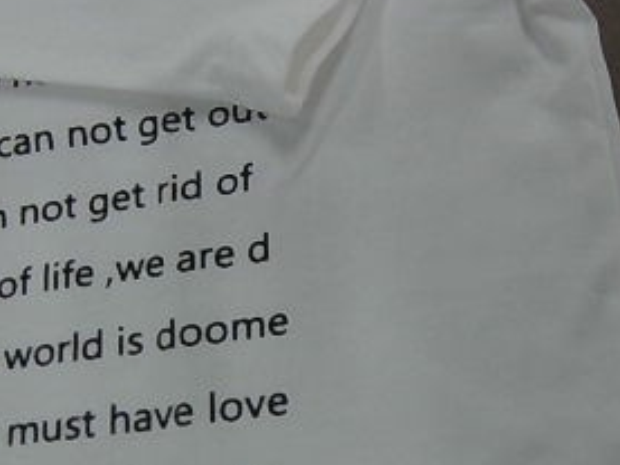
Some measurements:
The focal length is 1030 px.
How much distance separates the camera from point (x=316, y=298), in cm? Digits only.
29.3

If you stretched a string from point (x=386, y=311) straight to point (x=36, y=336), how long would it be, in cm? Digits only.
10.5

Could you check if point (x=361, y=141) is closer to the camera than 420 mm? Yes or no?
Yes.

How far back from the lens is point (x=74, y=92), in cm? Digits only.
33.6

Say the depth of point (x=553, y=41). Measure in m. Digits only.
0.293

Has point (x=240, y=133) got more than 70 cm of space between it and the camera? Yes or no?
No.

